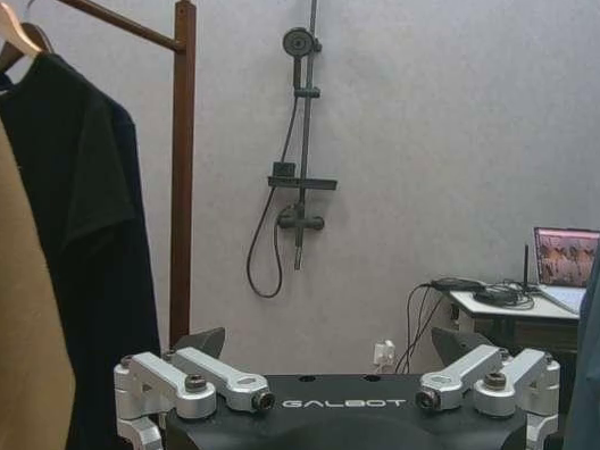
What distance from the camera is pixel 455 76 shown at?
157.5cm

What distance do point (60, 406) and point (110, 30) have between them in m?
1.611

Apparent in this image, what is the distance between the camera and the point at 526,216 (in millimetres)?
1607

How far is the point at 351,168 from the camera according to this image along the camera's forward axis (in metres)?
1.620

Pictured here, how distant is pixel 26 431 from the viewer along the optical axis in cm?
39.5

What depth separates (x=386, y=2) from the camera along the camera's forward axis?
1562 millimetres

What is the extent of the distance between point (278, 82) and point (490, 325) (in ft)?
3.956

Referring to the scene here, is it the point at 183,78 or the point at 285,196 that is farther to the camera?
the point at 285,196

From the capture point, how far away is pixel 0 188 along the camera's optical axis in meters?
0.380

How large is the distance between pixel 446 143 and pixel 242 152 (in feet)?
2.683

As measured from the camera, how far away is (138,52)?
63.24 inches

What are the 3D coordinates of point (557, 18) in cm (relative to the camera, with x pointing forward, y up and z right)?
(154.1, 79.9, 99.5)

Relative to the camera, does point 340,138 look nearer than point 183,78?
No

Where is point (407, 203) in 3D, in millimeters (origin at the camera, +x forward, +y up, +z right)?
(1622, 85, 431)

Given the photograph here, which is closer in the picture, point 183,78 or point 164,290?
point 183,78

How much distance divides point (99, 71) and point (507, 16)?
164.4 centimetres

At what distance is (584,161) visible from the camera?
1.581 metres

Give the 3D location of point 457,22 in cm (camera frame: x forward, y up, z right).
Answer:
(155.7, 79.3, 61.3)

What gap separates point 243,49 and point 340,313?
1.145 meters

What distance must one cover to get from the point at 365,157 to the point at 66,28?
133.4 cm

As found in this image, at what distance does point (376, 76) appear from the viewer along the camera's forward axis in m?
1.587
